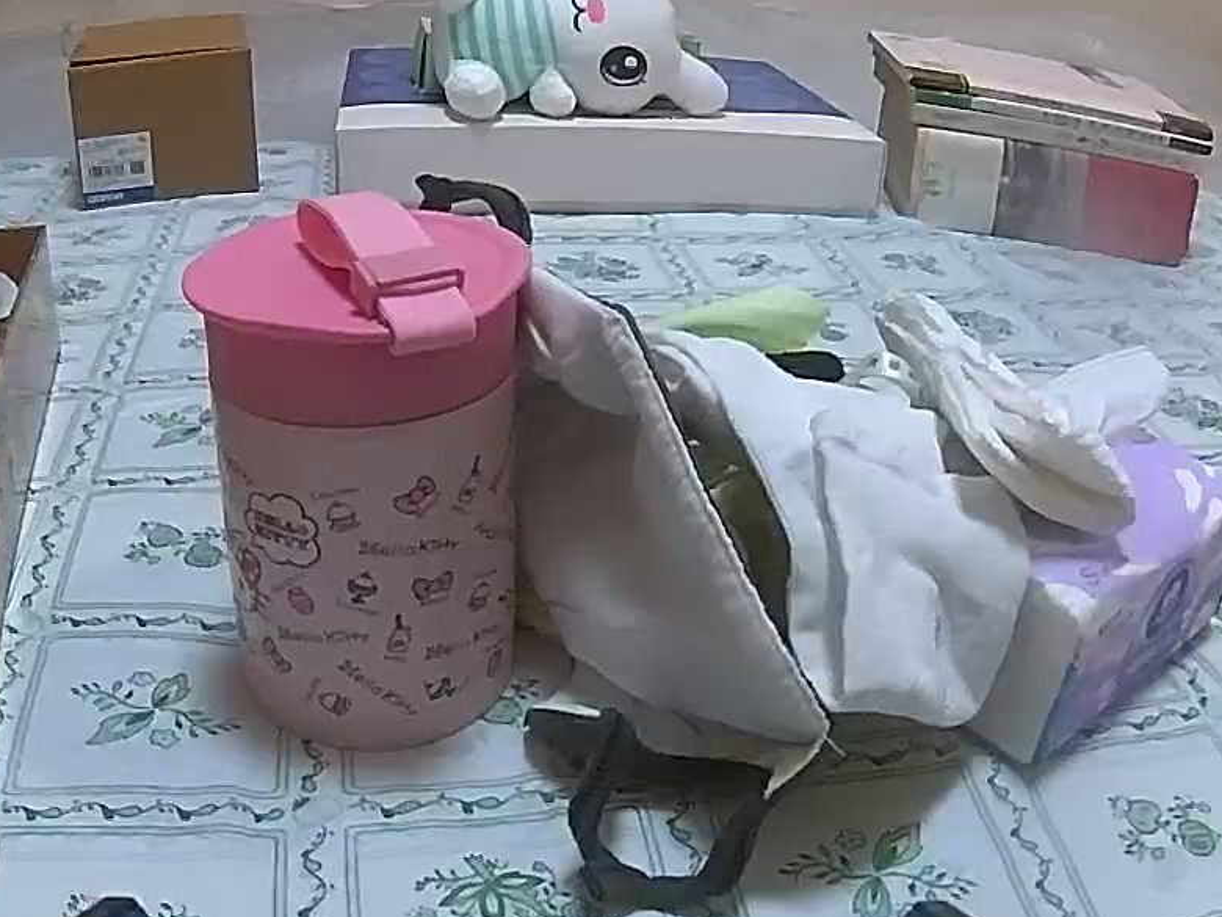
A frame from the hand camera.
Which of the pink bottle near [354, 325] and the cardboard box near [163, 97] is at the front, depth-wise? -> Closer: the pink bottle
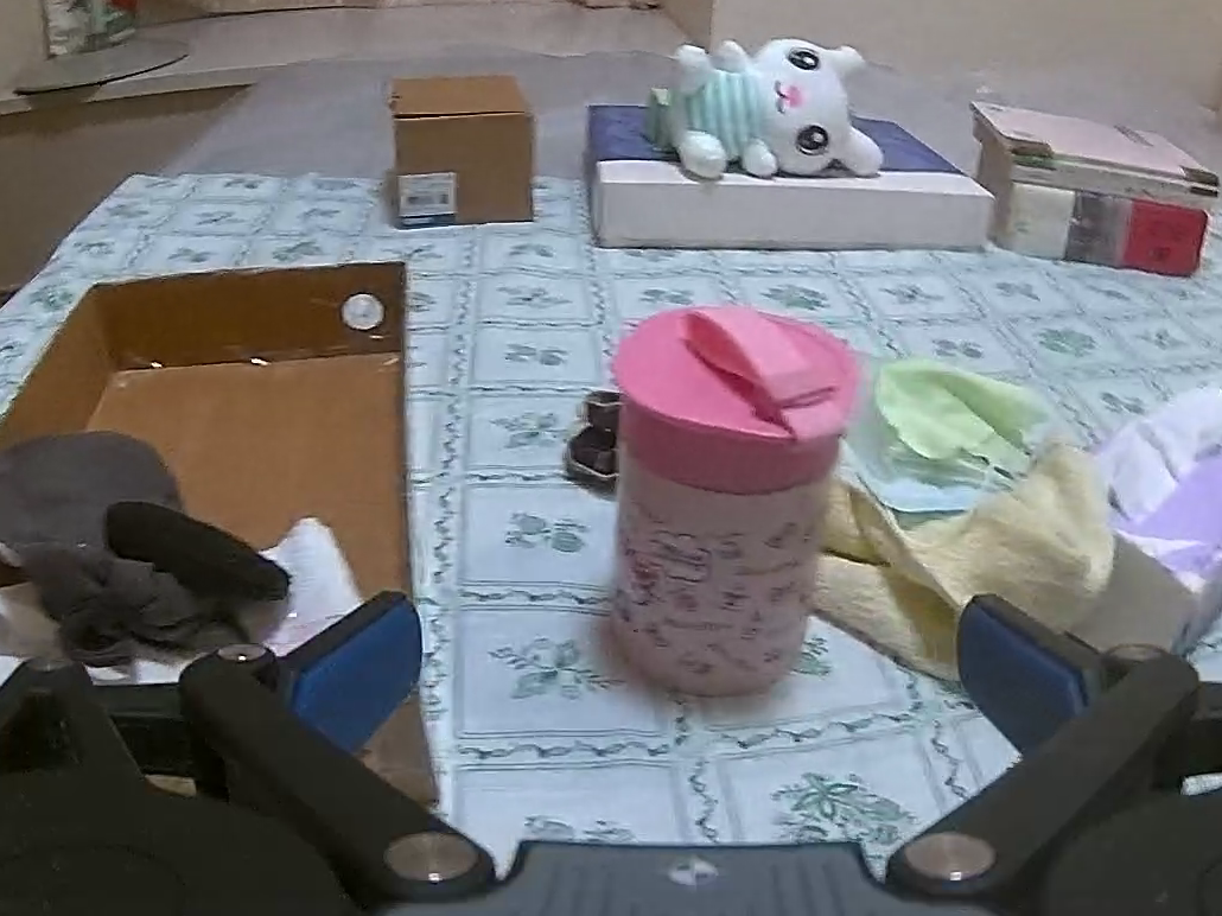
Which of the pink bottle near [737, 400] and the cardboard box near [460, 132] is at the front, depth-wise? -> Closer: the pink bottle
